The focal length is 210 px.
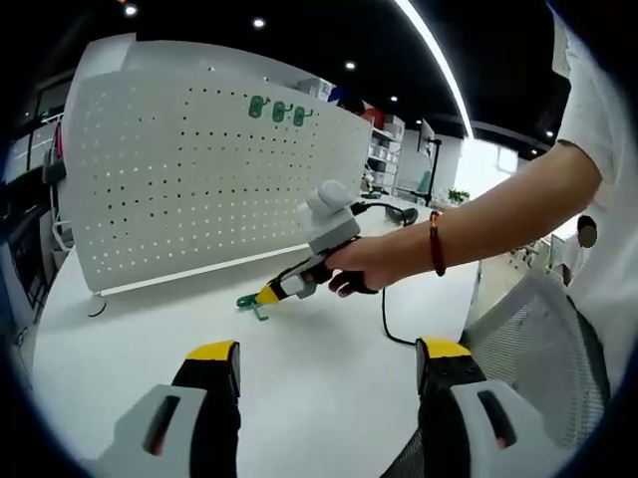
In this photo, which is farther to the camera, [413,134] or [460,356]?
[413,134]

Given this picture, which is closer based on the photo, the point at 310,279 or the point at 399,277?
the point at 399,277

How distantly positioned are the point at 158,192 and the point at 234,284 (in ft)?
0.693

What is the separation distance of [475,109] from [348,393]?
16.417 feet

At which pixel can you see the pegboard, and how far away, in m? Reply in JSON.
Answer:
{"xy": [199, 189], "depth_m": 0.306}

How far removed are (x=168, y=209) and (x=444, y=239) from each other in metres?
0.394

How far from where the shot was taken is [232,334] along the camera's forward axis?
0.811 ft

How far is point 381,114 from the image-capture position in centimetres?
409.6

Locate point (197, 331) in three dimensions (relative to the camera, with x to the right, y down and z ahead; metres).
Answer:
(-0.173, 0.119, 0.233)

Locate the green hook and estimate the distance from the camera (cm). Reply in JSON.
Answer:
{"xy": [251, 303], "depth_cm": 30.5}

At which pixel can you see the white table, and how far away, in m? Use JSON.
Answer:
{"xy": [319, 368], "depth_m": 0.223}

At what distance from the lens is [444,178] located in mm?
4548

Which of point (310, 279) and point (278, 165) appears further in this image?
point (278, 165)

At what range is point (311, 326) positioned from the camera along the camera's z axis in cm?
29.2

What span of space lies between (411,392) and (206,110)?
50.2 centimetres

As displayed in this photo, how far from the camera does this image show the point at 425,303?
15.07 inches

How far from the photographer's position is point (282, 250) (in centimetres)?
50.9

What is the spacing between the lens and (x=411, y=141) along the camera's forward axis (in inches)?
181.96

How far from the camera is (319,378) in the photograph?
0.687ft

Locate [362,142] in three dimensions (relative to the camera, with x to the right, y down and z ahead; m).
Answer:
(0.110, -0.294, 0.558)
